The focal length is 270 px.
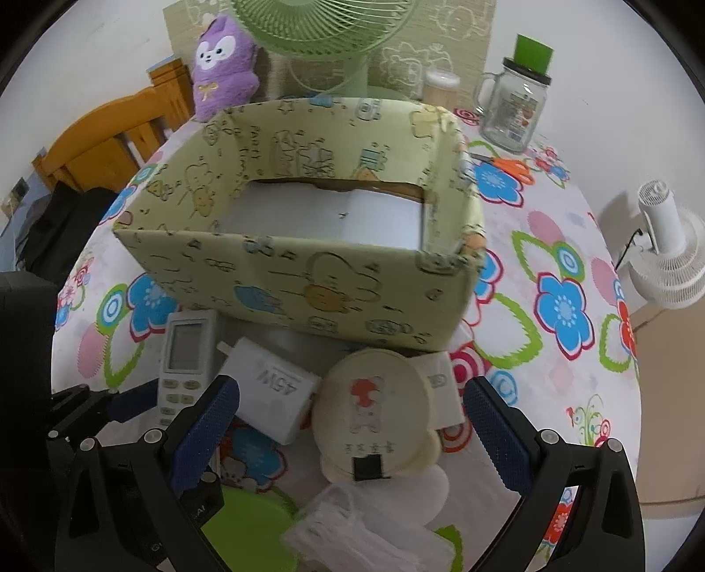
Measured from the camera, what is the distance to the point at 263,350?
158 mm

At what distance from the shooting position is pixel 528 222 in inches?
9.40

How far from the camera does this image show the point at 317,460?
148 mm

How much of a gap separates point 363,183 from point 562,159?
401 mm

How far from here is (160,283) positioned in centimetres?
15.4

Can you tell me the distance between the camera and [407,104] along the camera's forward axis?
161mm

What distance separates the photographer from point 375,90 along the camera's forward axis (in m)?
0.34

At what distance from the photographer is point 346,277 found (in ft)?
0.34

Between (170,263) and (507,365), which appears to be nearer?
(170,263)

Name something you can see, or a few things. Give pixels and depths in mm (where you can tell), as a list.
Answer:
- crumpled plastic bag [366, 533]: 107 mm
- glass jar [511, 110]

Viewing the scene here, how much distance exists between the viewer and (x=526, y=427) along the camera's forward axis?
67 mm

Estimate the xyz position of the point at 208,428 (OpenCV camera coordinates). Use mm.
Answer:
(-50, 45, 78)

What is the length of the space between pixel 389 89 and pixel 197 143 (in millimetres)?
392

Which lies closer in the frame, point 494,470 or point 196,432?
point 196,432

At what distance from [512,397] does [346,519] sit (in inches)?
5.37

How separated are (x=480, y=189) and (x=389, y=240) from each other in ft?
0.47

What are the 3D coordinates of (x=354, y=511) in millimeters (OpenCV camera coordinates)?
(2, 114, 114)

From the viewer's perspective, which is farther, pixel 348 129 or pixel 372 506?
pixel 348 129
